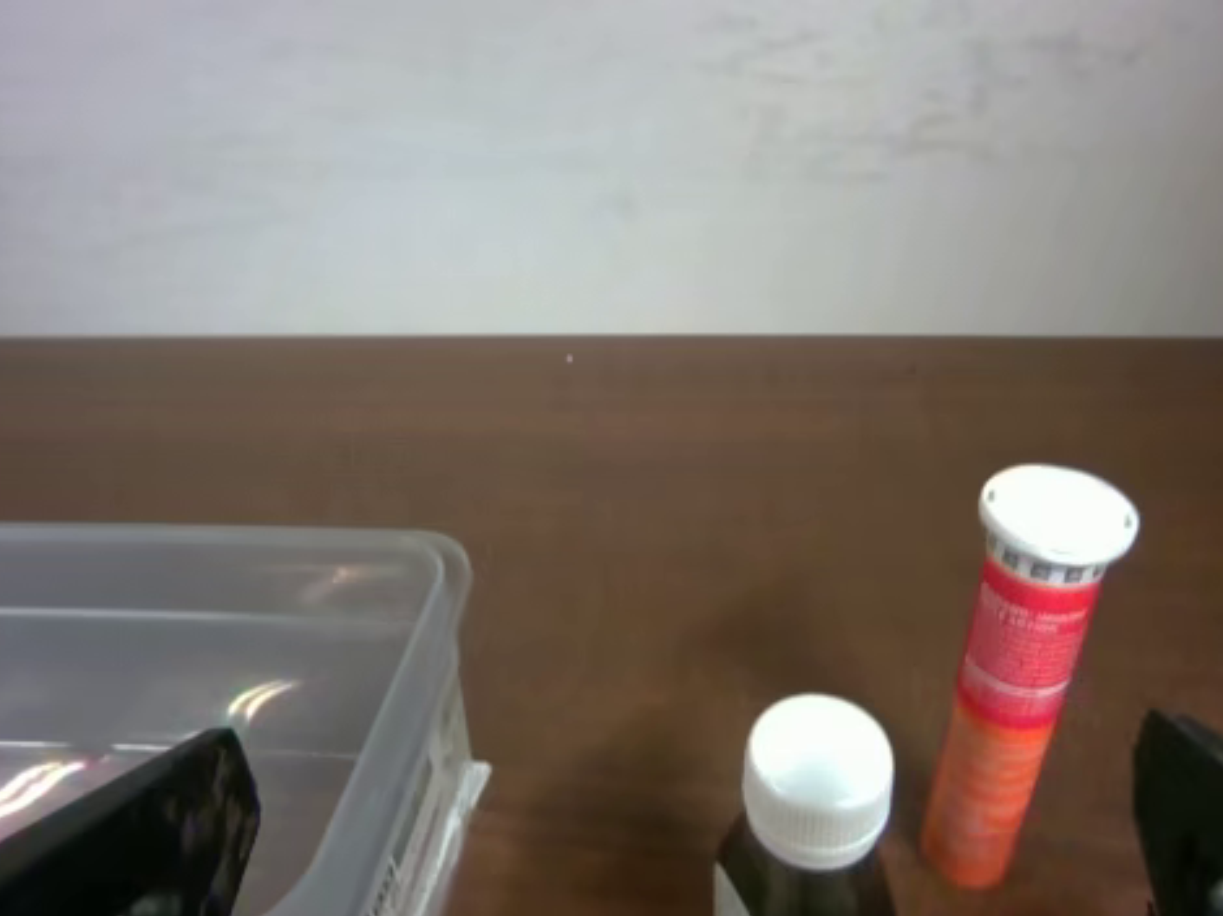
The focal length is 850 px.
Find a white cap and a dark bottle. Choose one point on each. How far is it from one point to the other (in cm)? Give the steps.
White cap: pixel (818, 750), depth ≈ 16.4 cm
Dark bottle: pixel (797, 873), depth ≈ 16.4 cm
Difference in the image plane ≈ 2.4 cm
Depth difference = 16.4 − 16.4 = 0.0 cm
Straight-line distance = √(difference in the image plane² + depth difference²) = √(2.4² + 0.0²) = 2.4 cm
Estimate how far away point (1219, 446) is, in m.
0.471
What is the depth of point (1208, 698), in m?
0.318
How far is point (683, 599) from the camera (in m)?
0.376
